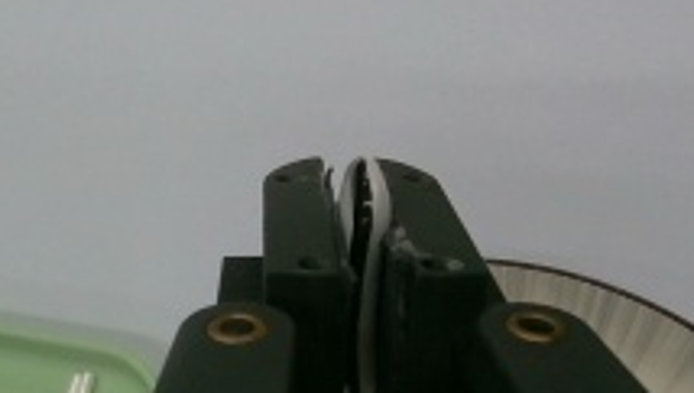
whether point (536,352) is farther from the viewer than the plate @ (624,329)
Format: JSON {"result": false}
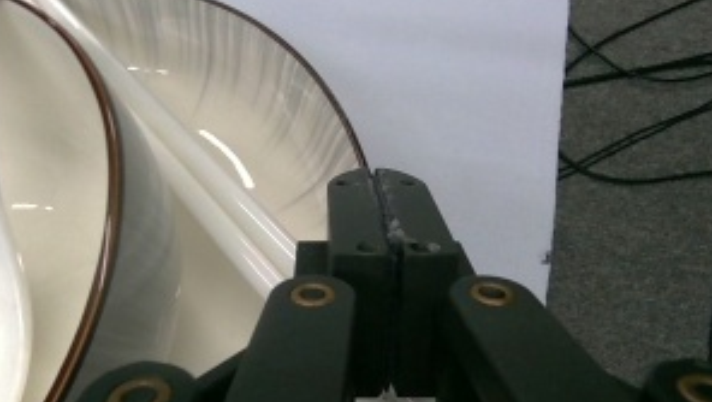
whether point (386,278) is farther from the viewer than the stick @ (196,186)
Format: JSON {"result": false}
